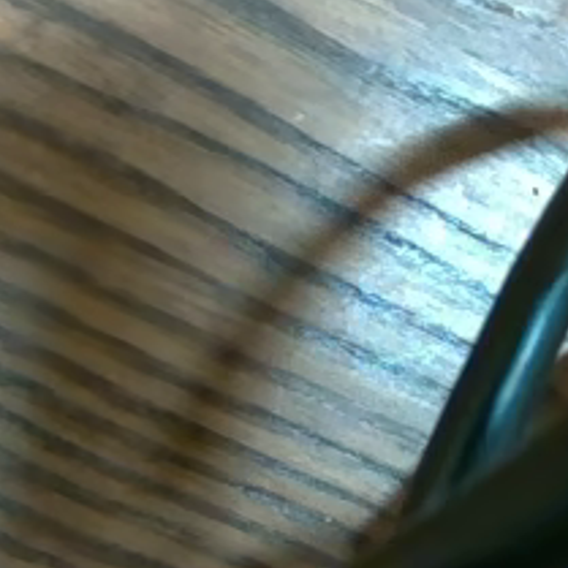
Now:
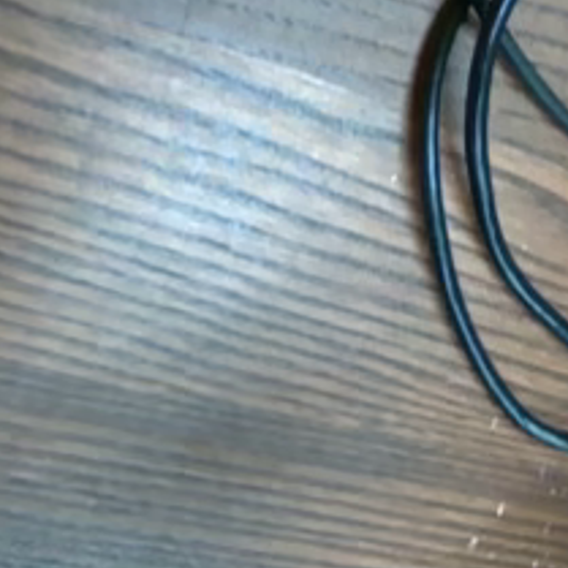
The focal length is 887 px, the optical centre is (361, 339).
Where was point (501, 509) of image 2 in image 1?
out of view
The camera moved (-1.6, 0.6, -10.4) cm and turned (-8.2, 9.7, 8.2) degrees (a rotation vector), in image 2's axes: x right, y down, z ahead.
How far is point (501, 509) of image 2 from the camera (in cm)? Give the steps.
Same point in image 1: out of view, so can't triangulate
Depth ≈ 22.3 cm
